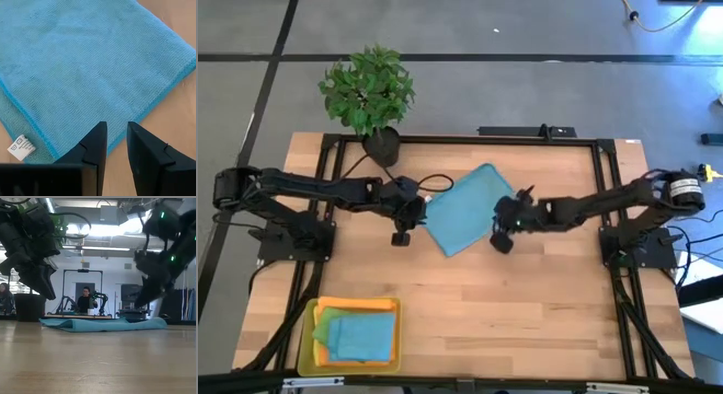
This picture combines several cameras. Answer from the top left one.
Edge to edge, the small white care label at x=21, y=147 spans 2 cm.
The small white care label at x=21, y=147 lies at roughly 18 cm from the camera.
